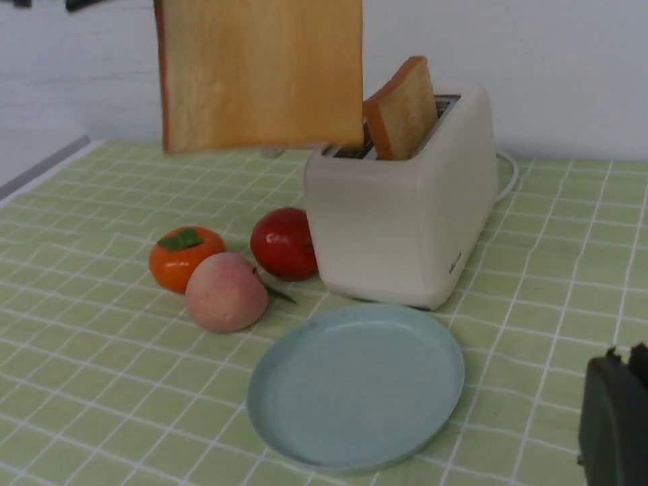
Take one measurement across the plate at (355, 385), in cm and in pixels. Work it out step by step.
Physical span ≈ 18.4 cm
Edges: (252, 423), (462, 355)
Apparent span = √((462 - 252)² + (423 - 355)²) = 221 px
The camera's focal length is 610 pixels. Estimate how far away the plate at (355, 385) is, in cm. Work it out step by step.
Depth = focal length · physical span / apparent span = 610 · 18.4 / 221 = 50.8 cm
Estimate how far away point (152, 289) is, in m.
0.72
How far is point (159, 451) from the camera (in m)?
0.52
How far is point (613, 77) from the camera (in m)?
0.74
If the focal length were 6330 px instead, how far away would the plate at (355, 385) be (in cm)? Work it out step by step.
Depth = focal length · physical span / apparent span = 6330 · 18.4 / 221 = 527.0 cm
